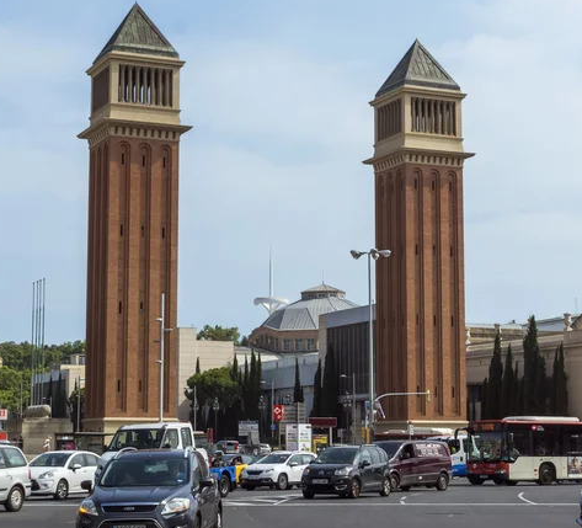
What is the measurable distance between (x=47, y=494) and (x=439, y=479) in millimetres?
13414

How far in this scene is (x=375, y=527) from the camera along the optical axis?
22662mm

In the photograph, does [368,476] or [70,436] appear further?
[70,436]

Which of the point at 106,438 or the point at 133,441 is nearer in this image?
the point at 133,441

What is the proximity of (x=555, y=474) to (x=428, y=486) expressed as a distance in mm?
8522

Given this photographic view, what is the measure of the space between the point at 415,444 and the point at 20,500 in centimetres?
1605

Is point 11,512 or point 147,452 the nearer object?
point 147,452

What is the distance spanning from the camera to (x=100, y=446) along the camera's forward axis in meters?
64.3

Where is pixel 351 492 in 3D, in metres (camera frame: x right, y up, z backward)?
(1.66, -6.30, -33.51)

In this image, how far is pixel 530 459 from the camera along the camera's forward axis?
4682 centimetres

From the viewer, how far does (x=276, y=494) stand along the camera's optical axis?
38.6 m

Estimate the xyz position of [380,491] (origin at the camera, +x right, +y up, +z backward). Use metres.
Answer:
(2.58, -6.55, -35.03)

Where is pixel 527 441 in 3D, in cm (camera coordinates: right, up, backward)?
(904, -678, -4669)

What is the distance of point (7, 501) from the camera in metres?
27.1

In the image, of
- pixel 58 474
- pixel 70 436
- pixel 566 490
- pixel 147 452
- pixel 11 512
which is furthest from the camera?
pixel 70 436

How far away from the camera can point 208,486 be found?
664 inches

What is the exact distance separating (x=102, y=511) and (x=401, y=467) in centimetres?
2442

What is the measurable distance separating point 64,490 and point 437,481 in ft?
42.1

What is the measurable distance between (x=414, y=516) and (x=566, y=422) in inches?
916

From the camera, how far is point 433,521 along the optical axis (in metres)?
24.5

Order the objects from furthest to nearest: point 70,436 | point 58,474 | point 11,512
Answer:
point 70,436
point 58,474
point 11,512

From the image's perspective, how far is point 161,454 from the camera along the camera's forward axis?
1685 cm

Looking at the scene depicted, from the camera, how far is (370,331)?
60890 millimetres
